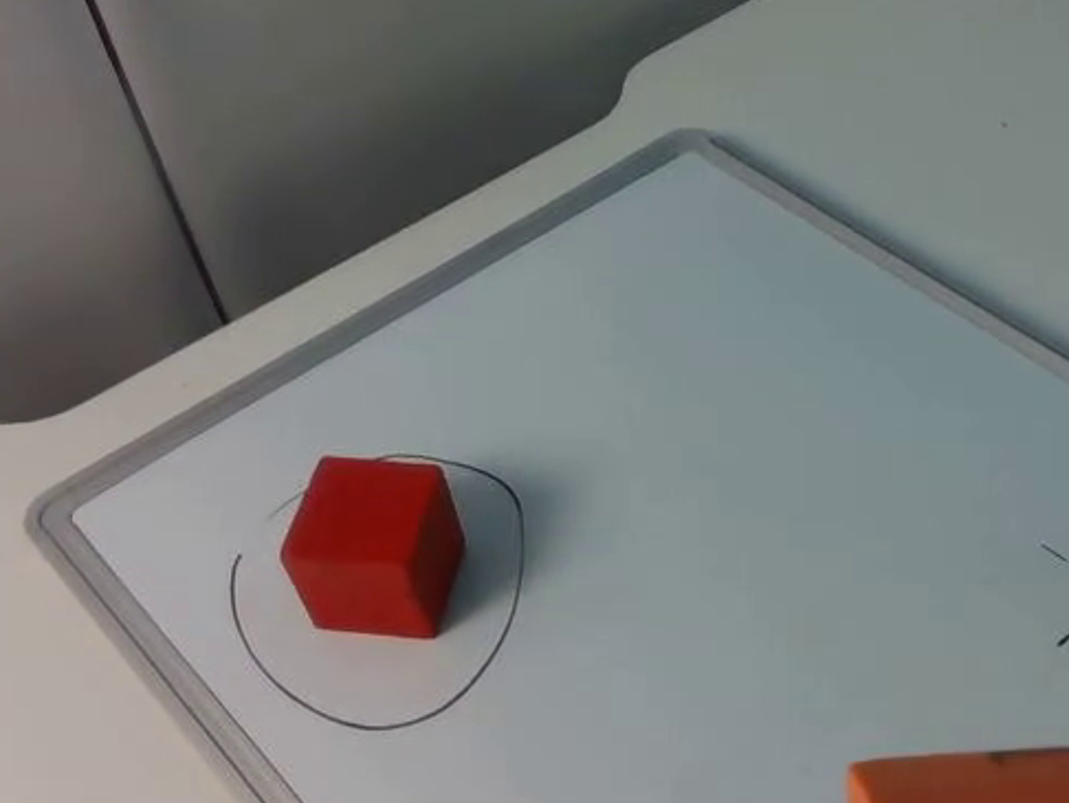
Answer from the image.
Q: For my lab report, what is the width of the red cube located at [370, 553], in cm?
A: I'd put it at 7.0 cm.
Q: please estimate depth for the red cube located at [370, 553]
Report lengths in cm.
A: About 49.0 cm from the camera.
